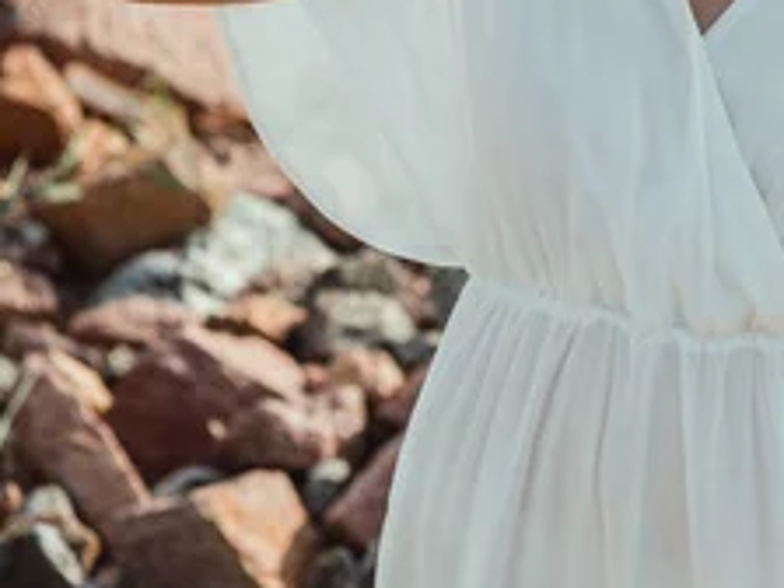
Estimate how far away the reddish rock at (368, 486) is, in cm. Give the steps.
Opposite edges: (397, 435), (354, 549)
Actual size: about 18.8 cm
Apparent size = sqrt((397 - 354)^2 + (549 - 435)^2) = 122 px
Focal length: about 3590 px
Distance = focal length * actual size / apparent size = 3590 * 18.8 / 122 = 553.2 cm
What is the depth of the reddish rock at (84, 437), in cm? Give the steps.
Opposite edges: (34, 354), (111, 540)
Actual size: about 31.8 cm
Apparent size = sqrt((111 - 34)^2 + (540 - 354)^2) = 201 px
Distance = focal length * actual size / apparent size = 3590 * 31.8 / 201 = 568.0 cm
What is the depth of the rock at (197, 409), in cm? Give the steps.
Opposite edges: (138, 472), (274, 346)
Actual size: about 30.2 cm
Apparent size = sqrt((274 - 138)^2 + (472 - 346)^2) = 185 px
Distance = focal length * actual size / apparent size = 3590 * 30.2 / 185 = 586.0 cm
